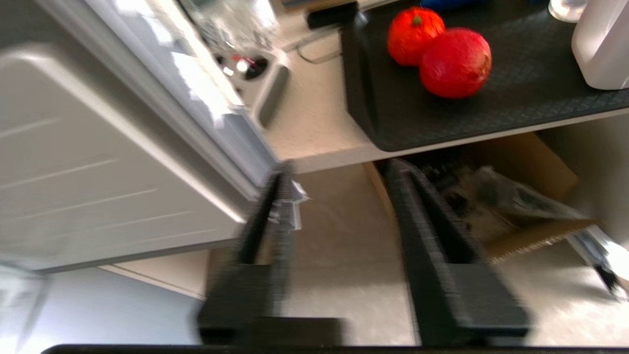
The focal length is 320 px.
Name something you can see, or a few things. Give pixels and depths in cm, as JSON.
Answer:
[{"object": "black tray", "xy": [491, 118], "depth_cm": 38.8}]

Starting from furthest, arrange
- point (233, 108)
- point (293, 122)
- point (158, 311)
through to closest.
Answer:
1. point (158, 311)
2. point (293, 122)
3. point (233, 108)

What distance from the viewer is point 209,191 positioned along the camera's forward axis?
34.8 centimetres

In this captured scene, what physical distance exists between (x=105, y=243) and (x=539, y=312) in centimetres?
114.2

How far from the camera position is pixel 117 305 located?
746 mm

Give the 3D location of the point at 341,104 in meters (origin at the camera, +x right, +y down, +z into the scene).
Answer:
(0.039, -0.110, 0.507)

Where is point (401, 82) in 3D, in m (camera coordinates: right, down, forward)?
(0.123, -0.133, 0.469)

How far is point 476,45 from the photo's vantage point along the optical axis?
374 millimetres

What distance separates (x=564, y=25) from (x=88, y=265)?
819 millimetres

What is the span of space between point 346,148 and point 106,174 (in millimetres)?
288

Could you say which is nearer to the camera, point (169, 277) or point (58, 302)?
point (58, 302)

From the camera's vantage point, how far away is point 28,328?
57.6 centimetres

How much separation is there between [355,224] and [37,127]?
1109mm

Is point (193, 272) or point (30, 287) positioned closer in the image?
point (30, 287)

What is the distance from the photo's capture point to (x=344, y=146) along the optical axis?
0.456 m

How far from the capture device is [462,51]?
375mm

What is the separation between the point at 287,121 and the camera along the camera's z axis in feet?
1.707

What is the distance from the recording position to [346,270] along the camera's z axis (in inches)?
46.88
